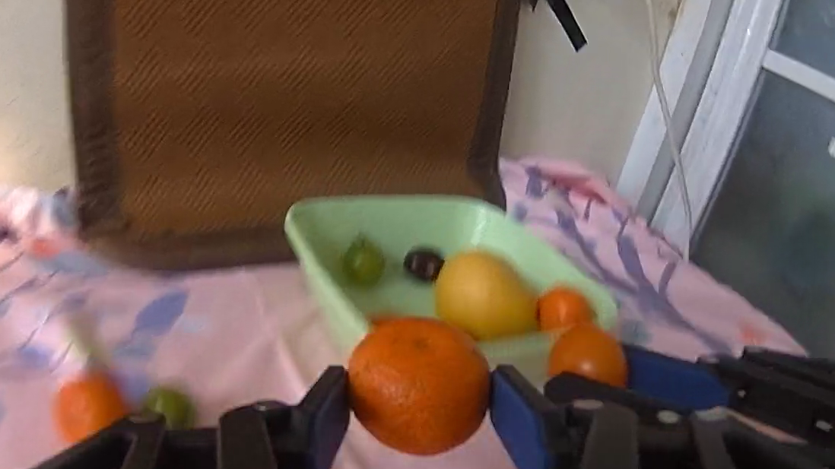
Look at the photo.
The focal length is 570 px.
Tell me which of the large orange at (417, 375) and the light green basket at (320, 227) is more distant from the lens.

The light green basket

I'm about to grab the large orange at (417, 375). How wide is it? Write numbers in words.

Four centimetres

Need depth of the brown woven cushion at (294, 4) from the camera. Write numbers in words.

Thirty-nine centimetres

